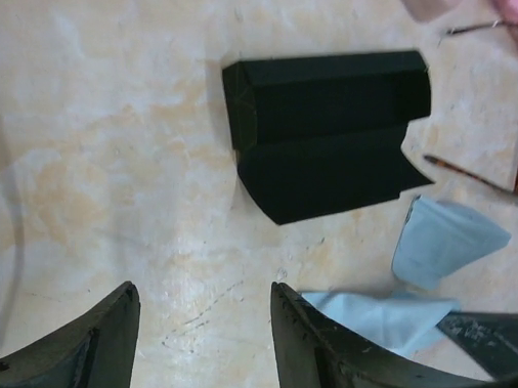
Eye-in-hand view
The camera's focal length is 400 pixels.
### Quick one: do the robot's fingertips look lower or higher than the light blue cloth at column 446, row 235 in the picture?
lower

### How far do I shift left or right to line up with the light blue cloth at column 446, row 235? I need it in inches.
right by 8.3 inches

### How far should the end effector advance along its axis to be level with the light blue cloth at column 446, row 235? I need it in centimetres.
14.7 centimetres

